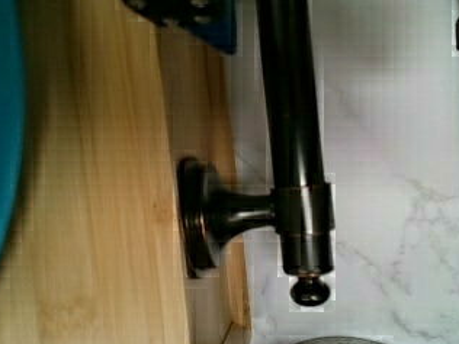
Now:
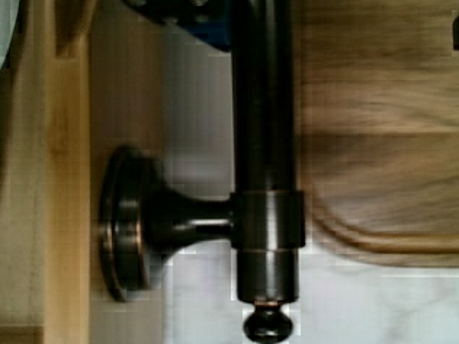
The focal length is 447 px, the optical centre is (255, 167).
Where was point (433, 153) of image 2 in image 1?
out of view
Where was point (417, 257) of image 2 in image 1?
out of view
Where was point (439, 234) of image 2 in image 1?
out of view
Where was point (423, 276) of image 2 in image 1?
out of view
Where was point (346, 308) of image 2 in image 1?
out of view
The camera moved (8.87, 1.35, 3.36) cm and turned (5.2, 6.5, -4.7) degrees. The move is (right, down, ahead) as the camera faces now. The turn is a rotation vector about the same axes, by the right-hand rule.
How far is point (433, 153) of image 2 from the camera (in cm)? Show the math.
Same point in image 1: out of view, so can't triangulate
Estimated depth ≈ 22.0 cm
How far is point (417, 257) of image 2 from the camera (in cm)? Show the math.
Same point in image 1: out of view, so can't triangulate
Estimated depth ≈ 22.0 cm
